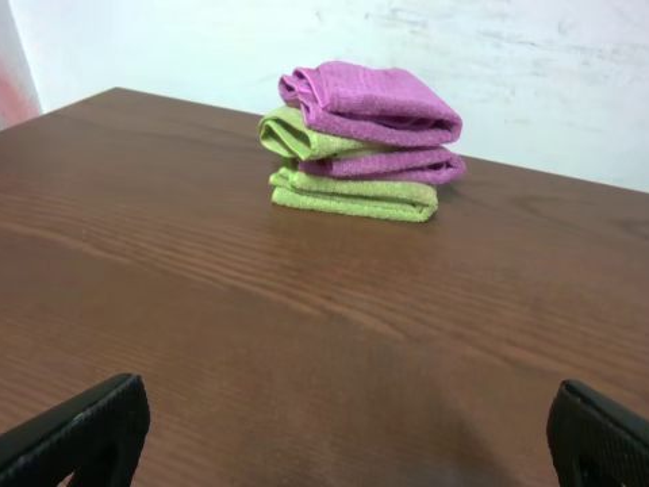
Prompt: Give the straight-line distance between the purple cloth located at [364, 103] and the tool tip.
A: 311 millimetres B: 190 millimetres
Response: A

Prompt: In this picture, the light-green cloth located at [391, 200] is left of the gripper or right?
A: left B: right
Response: B

Prompt: If the end effector travels 600 millimetres straight along where it's pointed, does it stop short of the light-green cloth located at [391, 200]?
A: No B: Yes
Response: A

